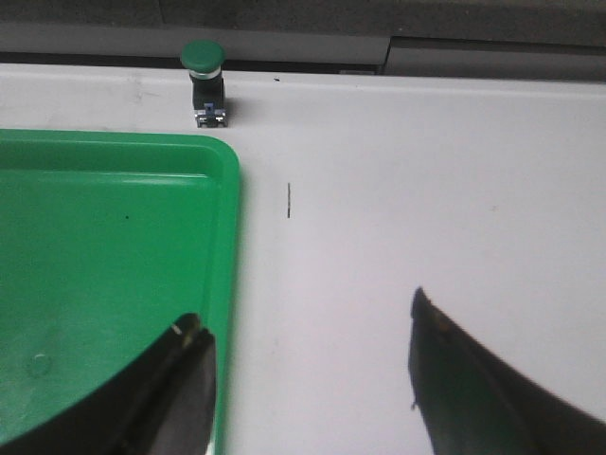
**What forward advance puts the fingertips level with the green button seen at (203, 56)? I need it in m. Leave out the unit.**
0.328

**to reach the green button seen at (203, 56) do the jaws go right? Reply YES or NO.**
NO.

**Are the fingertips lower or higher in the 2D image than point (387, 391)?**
Higher.

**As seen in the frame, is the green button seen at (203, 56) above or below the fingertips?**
Above.

